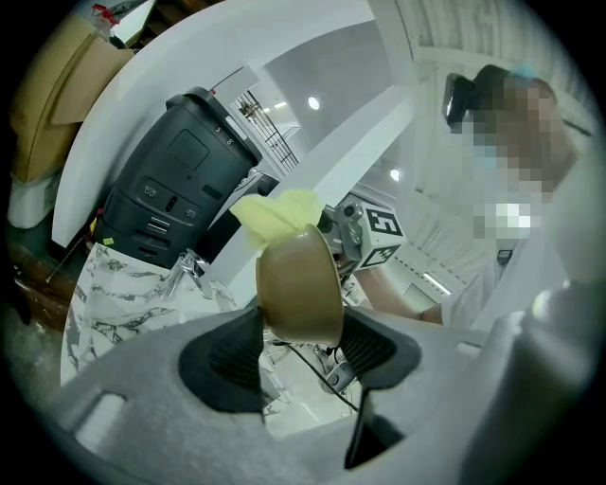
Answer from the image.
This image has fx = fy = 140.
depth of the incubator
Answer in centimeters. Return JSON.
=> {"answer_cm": null}
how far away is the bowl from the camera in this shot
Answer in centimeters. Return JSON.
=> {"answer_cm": 10.2}
